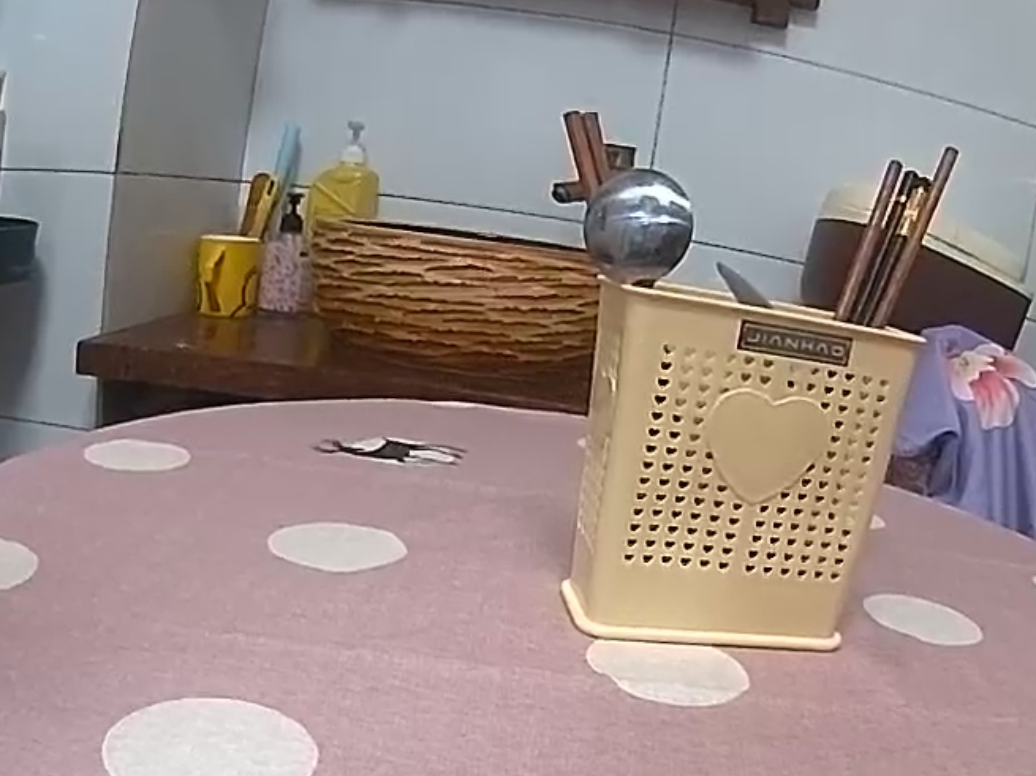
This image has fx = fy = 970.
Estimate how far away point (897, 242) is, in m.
0.456
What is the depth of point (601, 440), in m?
0.423
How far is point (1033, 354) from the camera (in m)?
1.337
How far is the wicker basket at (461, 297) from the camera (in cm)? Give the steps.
Actual size ≈ 13.4 cm
Opposite edges: (443, 361), (459, 233)
Size in pixels = √((459 - 443)² + (361 - 233)²) = 129 px
Depth = focal length · actual size / size in pixels = 970 · 13.4 / 129 = 100.8 cm
